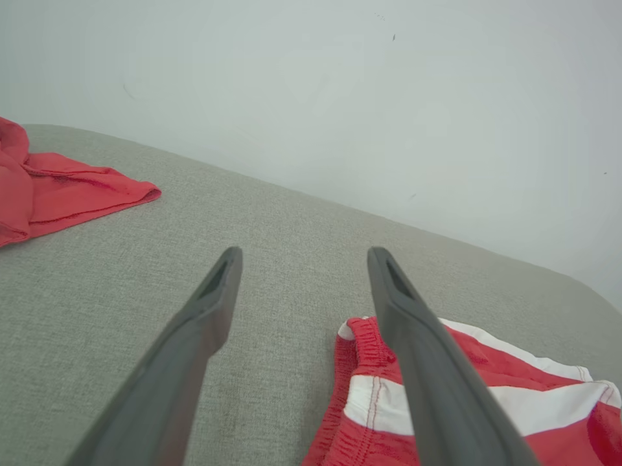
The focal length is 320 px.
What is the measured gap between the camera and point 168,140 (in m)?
0.546

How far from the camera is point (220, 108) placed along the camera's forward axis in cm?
52.5

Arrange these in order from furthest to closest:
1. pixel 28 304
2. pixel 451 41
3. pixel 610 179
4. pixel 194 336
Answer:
pixel 610 179 > pixel 451 41 > pixel 28 304 > pixel 194 336

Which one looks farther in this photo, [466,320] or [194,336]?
[466,320]

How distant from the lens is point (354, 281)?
12.13 inches

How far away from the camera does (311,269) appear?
298 millimetres

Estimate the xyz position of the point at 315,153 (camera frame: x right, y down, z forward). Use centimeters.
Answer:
(0.8, -14.8, 58.1)

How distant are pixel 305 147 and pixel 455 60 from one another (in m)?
0.285

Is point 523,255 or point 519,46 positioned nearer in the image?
point 519,46

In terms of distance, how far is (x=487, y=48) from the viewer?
19.94 inches

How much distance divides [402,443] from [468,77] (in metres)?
0.565

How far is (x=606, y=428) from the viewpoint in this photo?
10.17 inches

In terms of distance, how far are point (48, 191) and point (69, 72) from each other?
35.5 cm

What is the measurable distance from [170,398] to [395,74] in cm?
56.8

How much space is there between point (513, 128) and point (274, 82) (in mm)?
444

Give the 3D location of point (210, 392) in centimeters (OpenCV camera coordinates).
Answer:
(-5.9, 9.4, 18.5)

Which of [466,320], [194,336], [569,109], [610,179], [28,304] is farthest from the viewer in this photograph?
[610,179]

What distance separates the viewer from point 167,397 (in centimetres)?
6.1

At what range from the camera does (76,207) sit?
0.831ft

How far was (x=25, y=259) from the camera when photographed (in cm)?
20.5

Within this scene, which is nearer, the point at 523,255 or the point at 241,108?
the point at 241,108

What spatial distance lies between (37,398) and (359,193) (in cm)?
56.1

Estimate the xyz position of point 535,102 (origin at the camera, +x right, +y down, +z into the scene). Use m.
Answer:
(0.401, -0.234, 0.561)
